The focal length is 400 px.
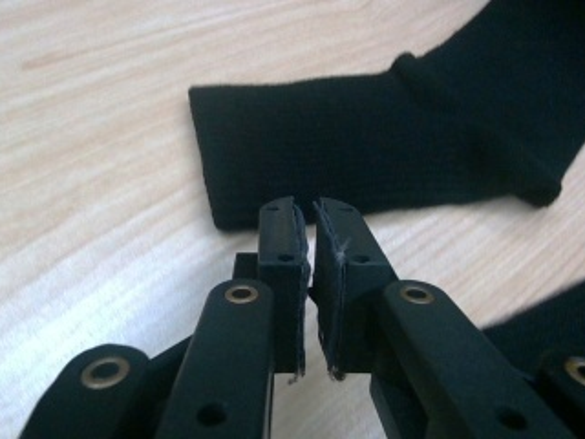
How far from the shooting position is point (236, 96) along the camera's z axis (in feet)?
0.56

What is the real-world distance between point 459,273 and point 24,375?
14.2cm

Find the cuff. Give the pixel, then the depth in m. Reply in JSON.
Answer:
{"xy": [392, 138], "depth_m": 0.165}

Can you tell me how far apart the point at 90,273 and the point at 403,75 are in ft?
0.52

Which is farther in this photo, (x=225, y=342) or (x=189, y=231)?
(x=189, y=231)

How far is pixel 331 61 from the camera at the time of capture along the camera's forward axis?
195 mm

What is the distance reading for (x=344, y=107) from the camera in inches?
6.78

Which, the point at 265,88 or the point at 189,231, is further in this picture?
the point at 265,88

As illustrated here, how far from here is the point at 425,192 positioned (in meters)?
0.15

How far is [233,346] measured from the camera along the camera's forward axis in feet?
0.19

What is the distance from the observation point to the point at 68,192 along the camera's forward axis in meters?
0.14

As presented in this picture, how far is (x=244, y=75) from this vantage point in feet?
0.61

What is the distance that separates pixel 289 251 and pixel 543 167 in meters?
0.13

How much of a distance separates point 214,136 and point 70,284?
7.6 centimetres

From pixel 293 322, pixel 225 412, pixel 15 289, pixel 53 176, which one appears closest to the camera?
pixel 225 412

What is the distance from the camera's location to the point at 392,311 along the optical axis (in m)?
0.07

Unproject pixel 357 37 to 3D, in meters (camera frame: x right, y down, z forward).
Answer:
(0.033, -0.094, 0.206)

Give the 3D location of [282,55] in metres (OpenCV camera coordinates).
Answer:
(-0.005, -0.080, 0.195)
